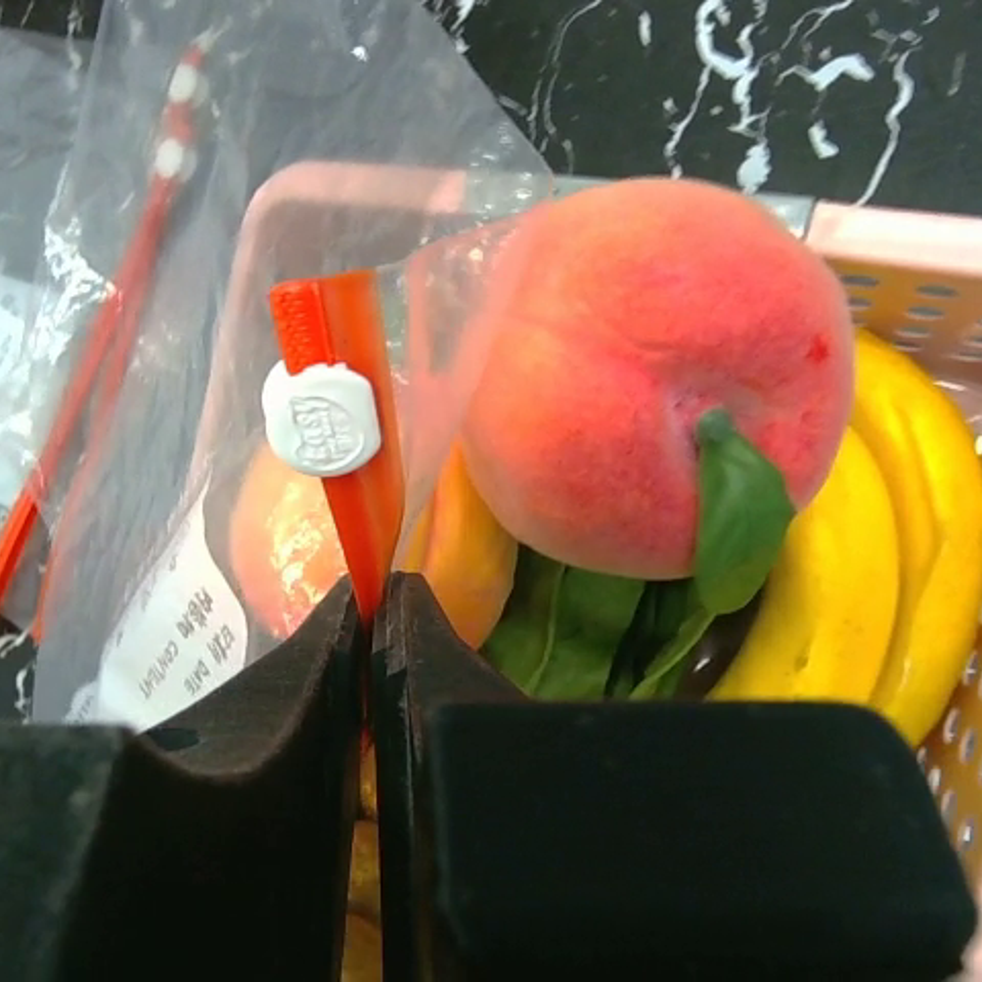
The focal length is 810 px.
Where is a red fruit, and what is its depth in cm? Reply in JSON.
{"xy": [670, 301], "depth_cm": 12.3}
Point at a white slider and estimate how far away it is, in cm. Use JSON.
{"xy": [320, 410], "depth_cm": 10.1}
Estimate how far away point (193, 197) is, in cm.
33.7
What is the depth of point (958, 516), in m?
0.169
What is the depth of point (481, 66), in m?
0.283
